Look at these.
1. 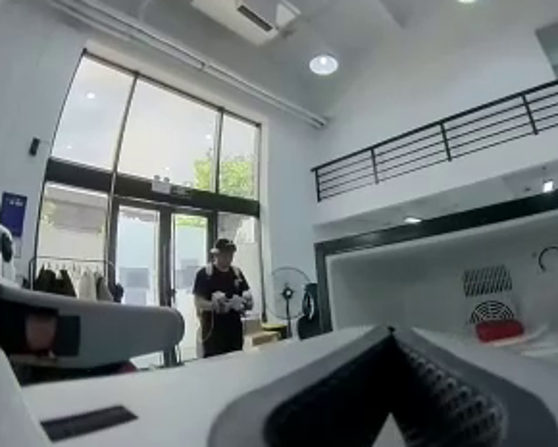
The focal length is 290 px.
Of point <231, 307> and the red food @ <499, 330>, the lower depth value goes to the red food @ <499, 330>.
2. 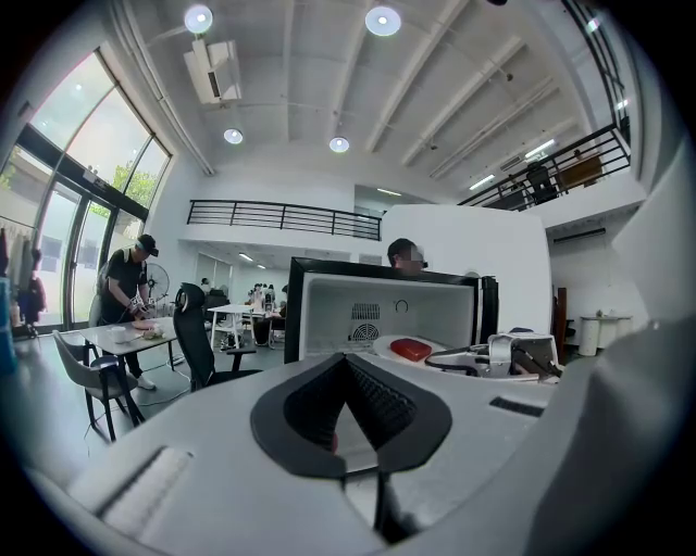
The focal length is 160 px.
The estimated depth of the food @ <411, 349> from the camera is 0.3 m.
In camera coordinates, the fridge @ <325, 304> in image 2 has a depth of 0.4 m.
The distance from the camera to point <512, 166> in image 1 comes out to 3.1 m.
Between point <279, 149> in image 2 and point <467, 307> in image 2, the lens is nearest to point <467, 307> in image 2.
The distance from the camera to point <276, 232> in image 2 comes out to 3.9 m.
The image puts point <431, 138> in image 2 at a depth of 3.6 m.
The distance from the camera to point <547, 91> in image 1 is 2.7 m.
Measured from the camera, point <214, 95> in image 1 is 4.7 m away.
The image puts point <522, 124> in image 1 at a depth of 3.0 m.
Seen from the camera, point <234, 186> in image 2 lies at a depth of 3.7 m.
